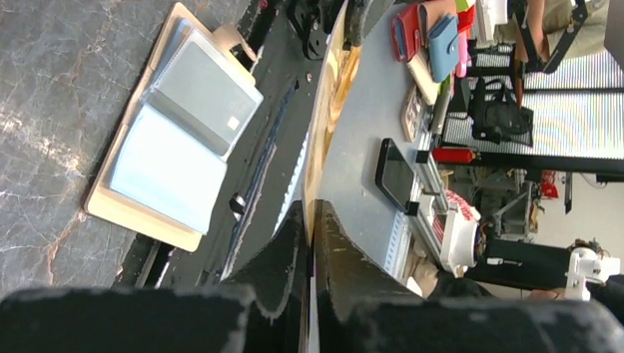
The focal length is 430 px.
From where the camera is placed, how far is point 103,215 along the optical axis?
267 millimetres

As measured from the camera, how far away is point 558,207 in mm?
4153

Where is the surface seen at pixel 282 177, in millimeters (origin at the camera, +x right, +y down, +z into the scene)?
(-30, 1, 439)

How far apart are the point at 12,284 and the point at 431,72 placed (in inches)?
28.75

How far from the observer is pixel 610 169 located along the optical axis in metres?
3.769

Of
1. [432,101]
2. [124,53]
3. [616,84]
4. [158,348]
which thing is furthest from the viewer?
[616,84]

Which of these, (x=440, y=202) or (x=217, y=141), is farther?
(x=440, y=202)

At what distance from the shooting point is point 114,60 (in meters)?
0.267

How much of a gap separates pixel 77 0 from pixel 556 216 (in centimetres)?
465.5

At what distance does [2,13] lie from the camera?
0.693 feet

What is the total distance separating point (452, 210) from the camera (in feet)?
3.416

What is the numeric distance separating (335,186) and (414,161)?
33.0cm

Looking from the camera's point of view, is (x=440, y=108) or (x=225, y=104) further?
(x=440, y=108)

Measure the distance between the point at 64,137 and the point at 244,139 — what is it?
0.162 metres

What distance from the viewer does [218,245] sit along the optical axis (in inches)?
14.47

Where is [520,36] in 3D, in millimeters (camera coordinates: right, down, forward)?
(695, -468, 1402)

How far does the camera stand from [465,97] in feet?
10.821

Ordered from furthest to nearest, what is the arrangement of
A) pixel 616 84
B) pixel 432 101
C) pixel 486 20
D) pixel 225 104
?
pixel 616 84 → pixel 486 20 → pixel 432 101 → pixel 225 104

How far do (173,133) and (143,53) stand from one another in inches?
2.23

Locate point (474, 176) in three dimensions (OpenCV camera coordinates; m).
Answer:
(1.938, 0.002, 5.130)

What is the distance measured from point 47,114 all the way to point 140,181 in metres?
0.068

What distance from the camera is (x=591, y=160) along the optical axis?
3.852m

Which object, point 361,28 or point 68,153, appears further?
point 68,153
